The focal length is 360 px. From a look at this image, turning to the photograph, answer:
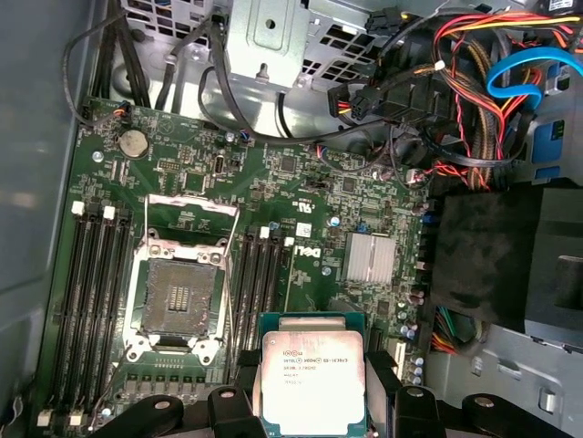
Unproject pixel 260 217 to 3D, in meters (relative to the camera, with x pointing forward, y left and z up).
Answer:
(0.303, 0.026, 0.005)

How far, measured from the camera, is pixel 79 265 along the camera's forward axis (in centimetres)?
26.4

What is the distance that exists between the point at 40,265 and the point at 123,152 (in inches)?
3.83

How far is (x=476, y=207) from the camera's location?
285mm

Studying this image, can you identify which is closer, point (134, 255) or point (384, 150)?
point (134, 255)

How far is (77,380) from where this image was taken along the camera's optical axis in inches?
10.39

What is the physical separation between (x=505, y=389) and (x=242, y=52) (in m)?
0.298

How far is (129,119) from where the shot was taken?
10.78 inches

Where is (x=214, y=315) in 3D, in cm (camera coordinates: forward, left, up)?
(29.2, 6.2, -7.4)

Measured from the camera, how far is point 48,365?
0.259m

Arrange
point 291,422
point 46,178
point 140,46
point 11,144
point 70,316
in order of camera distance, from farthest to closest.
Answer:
point 140,46 → point 70,316 → point 46,178 → point 11,144 → point 291,422

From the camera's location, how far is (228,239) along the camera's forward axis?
0.965 ft

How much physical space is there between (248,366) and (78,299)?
0.190m

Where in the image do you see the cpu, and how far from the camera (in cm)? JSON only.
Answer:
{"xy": [314, 372], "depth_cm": 14.4}

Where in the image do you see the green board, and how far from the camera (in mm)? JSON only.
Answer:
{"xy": [310, 182], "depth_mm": 315}

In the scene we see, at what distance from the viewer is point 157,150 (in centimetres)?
28.0

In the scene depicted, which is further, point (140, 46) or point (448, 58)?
point (140, 46)

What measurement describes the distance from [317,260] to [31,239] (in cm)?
20.9

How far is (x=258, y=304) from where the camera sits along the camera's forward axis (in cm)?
30.0
